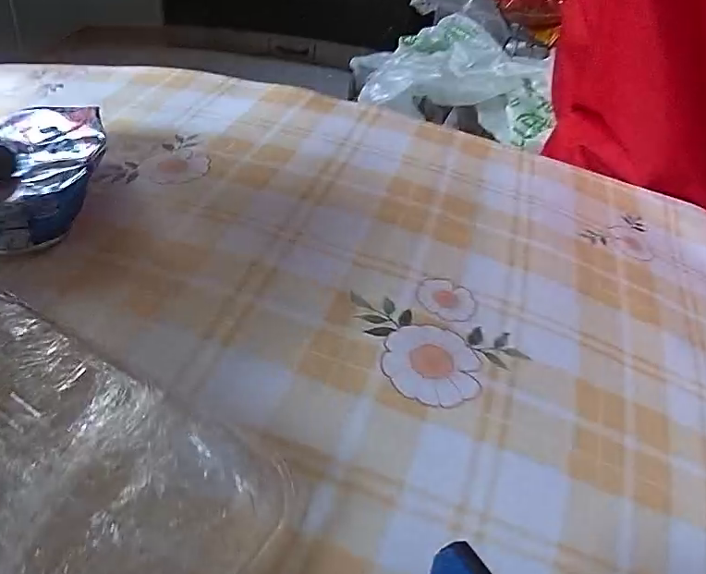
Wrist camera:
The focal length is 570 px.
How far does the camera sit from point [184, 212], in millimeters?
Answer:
261 millimeters.
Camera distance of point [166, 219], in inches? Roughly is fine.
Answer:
10 inches.
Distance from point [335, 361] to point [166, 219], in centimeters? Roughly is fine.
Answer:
11 centimeters.
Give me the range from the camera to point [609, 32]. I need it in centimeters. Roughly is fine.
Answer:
33 centimeters.
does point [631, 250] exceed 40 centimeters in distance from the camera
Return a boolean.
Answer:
False
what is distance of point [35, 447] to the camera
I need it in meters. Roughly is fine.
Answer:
0.13 meters.
